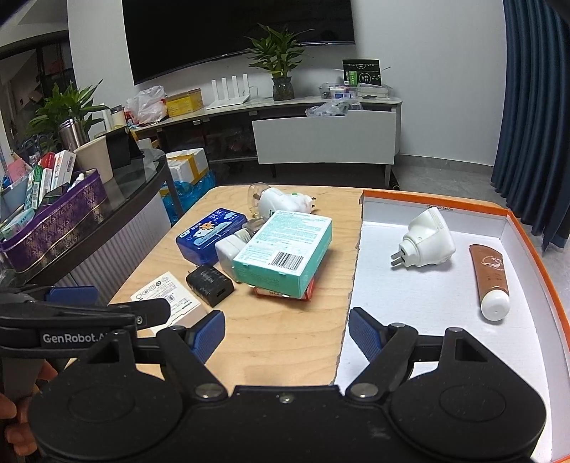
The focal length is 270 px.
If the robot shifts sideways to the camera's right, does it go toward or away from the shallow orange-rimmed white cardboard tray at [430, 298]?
Toward.

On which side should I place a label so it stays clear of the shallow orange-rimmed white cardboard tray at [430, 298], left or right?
Left.

